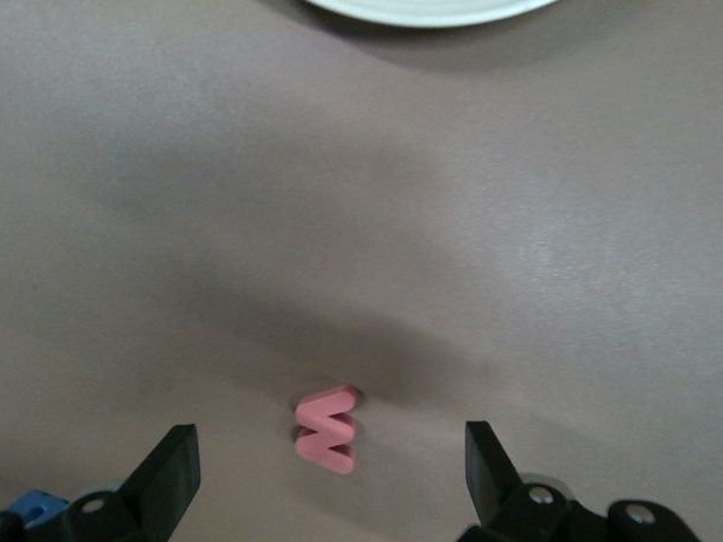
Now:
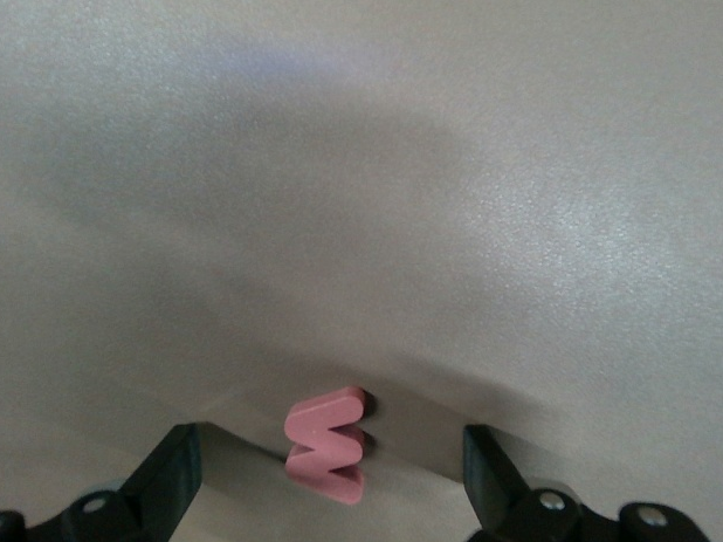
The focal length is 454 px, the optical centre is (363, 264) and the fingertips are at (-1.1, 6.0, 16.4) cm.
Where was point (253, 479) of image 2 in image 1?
[269, 454]
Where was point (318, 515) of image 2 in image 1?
[318, 482]
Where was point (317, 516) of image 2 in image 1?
[317, 483]
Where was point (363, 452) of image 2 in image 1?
[355, 433]
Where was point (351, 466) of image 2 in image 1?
[344, 445]
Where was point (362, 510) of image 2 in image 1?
[353, 478]
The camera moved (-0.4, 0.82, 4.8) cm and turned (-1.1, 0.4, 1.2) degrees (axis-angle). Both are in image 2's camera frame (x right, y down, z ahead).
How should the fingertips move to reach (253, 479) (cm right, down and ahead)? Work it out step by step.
In image 1: (269, 454)
Lens distortion: small
Corrected for the turn = (269, 454) rotated by (1.1, -0.4, -1.2) degrees = (270, 446)
Shift in y = 446 − 479 = -33 px
Pixels from centre = 446 − 264 = 182 px
Depth = (focal length × move down − pixels from centre × move ahead) / shift = (454 × 0.82 − 182 × 4.8) / (-33) = (372.28 − 873.6) / (-33) = -501.32 / (-33) = 15.2 cm
Right of the camera = (x − centre x) × depth / focal length = (253 − 363) × 15.2 / 454 = -3.7 cm
Down from the camera = (y − centre y) × depth / focal length = (479 − 264) × 15.2 / 454 = 7.2 cm
From the fingertips = (right, down, depth) − fingertips = (-3.7, 7.2, 15.2) − (-1.1, 6.0, 16.4) = (-2.6, 1.2, -1.2) cm
If I closed now, would that point be between the fingertips? maybe
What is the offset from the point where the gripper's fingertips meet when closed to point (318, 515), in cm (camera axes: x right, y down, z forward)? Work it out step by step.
In image 1: (318, 482)
Lens distortion: small
Corrected for the turn = (318, 482) rotated by (1.1, -0.4, -1.2) degrees = (320, 472)
Shift in y = 472 − 515 = -43 px
Pixels from centre = 472 − 264 = 208 px
Depth = (focal length × move down − pixels from centre × move ahead) / shift = (454 × 0.82 − 208 × 4.8) / (-43) = (372.28 − 998.4) / (-43) = -626.12 / (-43) = 14.6 cm
Right of the camera = (x − centre x) × depth / focal length = (318 − 363) × 14.6 / 454 = -1.4 cm
Down from the camera = (y − centre y) × depth / focal length = (515 − 264) × 14.6 / 454 = 8.1 cm
From the fingertips = (right, down, depth) − fingertips = (-1.4, 8.1, 14.6) − (-1.1, 6.0, 16.4) = (-0.3, 2.1, -1.8) cm
If I closed now, would that point be between the fingertips? no
